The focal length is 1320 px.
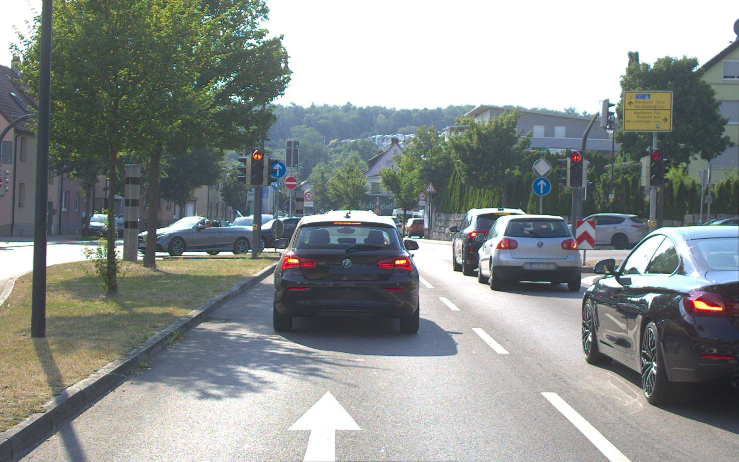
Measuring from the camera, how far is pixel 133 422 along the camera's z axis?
9.15 meters

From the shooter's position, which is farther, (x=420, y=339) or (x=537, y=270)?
(x=537, y=270)

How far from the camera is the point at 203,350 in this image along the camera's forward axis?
13897mm

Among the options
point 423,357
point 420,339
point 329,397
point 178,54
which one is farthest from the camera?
point 178,54

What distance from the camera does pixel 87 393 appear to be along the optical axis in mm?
9706

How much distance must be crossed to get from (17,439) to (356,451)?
2.08 metres

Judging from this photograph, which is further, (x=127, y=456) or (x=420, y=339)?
(x=420, y=339)

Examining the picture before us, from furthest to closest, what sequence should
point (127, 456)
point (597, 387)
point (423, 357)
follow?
point (423, 357) → point (597, 387) → point (127, 456)

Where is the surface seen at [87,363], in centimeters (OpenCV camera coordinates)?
(-239, 116, 1126)

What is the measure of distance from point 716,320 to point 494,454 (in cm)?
215

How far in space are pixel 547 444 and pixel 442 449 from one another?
71 cm

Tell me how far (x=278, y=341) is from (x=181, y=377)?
340 cm

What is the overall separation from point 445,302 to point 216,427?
12.6 metres

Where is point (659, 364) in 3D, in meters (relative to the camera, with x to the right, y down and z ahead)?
(2.27, 1.06, 10.24)

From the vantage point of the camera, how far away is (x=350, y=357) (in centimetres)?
1341

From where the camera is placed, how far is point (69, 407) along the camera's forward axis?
905 cm

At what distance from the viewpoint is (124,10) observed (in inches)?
774

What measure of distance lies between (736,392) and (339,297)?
6464mm

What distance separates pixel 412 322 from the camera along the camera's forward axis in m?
15.8

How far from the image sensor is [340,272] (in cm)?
1530

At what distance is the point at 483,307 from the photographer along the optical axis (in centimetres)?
2077

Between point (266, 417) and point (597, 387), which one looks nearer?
point (266, 417)

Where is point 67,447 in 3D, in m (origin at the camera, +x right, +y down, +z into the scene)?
(-1.89, 1.38, 8.31)
